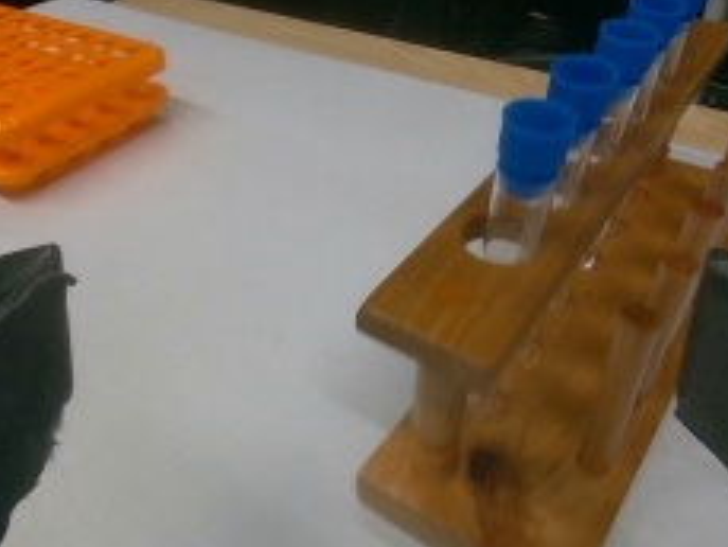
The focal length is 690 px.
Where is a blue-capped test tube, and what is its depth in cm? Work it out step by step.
Location: (535, 122)
Edge pixels: (496, 177), (556, 187)
Apparent span = sqrt((556 - 496)^2 + (187 - 177)^2) = 61 px
Actual span: about 1.4 cm
Distance from the camera = focal length * actual span / apparent span = 690 * 1.4 / 61 = 15.8 cm
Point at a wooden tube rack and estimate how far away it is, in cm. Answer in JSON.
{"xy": [500, 472], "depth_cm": 20.7}
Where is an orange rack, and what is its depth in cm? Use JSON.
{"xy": [7, 90], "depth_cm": 37.9}
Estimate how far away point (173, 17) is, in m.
0.659
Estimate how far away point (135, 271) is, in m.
0.320
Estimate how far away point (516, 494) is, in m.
0.201
